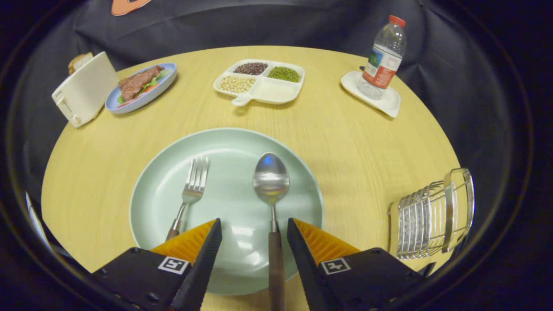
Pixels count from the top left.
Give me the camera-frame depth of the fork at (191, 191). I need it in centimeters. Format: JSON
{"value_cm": 16.8}
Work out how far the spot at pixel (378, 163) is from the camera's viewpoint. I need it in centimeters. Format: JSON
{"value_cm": 21.8}
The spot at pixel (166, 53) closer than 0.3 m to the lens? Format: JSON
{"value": false}
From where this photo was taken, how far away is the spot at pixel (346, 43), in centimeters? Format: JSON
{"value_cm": 52.8}
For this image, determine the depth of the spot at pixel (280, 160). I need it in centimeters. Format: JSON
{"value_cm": 18.9}
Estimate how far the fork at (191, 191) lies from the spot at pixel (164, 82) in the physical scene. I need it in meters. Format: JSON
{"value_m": 0.264}
